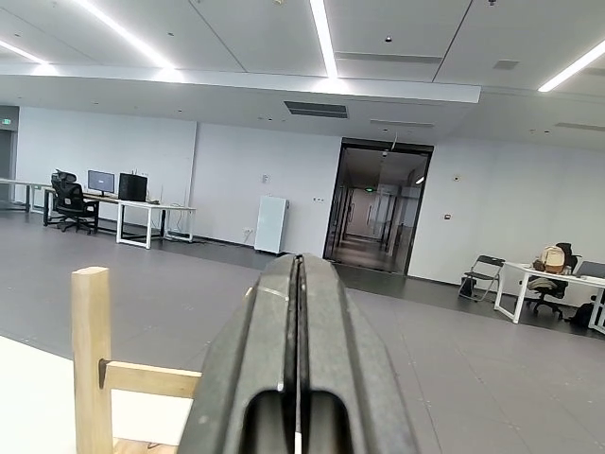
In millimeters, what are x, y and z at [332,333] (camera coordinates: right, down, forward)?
(7, 20, 64)

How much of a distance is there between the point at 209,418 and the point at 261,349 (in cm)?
1.5

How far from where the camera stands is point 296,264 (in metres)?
0.09

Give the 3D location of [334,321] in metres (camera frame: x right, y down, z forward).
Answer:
(0.008, 0.018, 0.067)

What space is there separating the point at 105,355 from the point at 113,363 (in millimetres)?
14

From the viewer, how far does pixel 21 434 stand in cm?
34.1

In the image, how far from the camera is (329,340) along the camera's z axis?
6.2 cm

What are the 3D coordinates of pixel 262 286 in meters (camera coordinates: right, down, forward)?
(-0.010, 0.012, 0.077)

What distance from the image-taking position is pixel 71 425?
1.221ft

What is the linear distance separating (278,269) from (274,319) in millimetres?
21

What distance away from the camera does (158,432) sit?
0.39 meters

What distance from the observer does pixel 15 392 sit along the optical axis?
0.41 meters

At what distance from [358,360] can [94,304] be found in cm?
32.4

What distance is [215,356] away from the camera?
0.204ft

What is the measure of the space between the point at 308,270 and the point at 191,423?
46 millimetres

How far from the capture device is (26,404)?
39.0cm

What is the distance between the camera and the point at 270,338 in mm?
63
